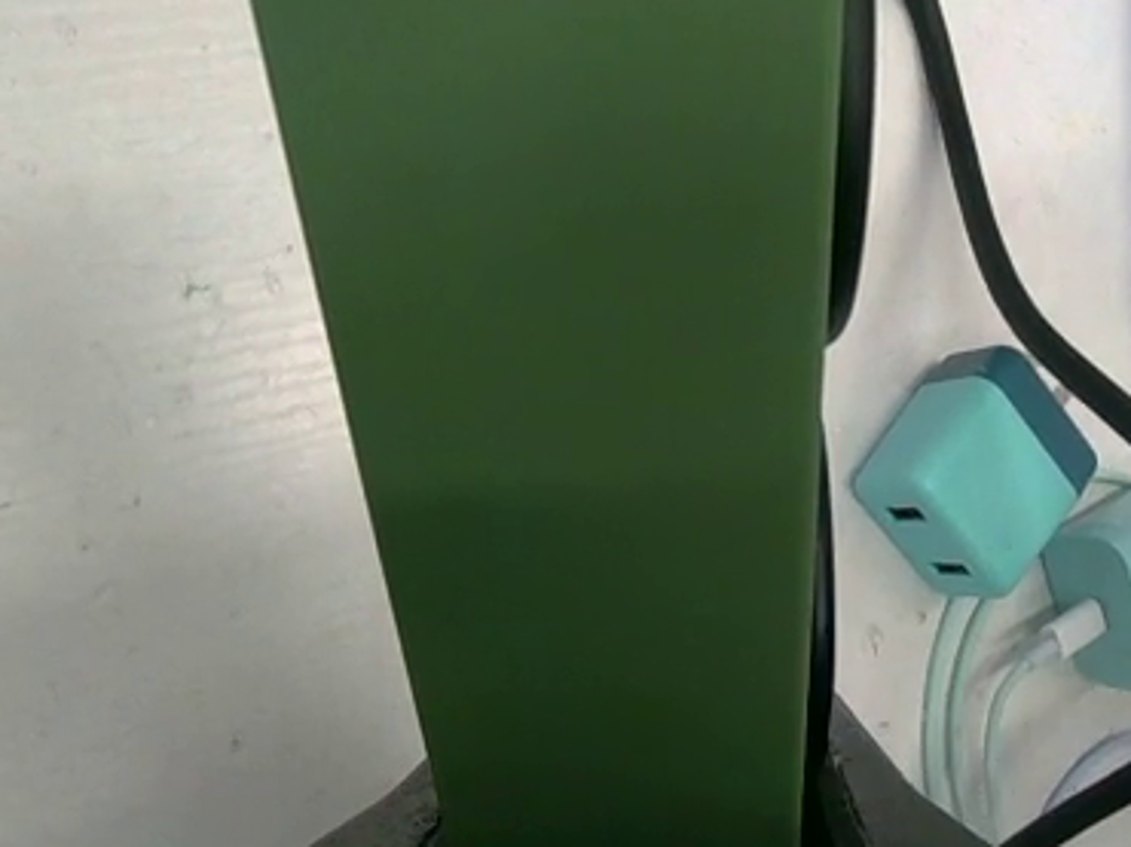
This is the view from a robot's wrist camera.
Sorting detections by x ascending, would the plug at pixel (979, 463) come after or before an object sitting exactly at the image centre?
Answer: after
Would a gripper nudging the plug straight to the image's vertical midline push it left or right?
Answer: left
